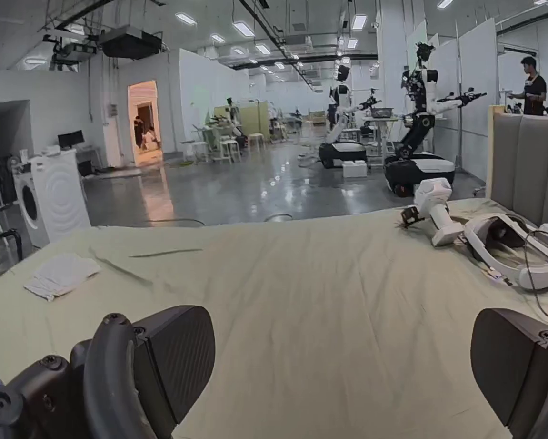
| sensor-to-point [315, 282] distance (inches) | 24 |
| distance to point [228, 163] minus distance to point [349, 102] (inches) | 73 |
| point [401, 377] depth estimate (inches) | 13 |
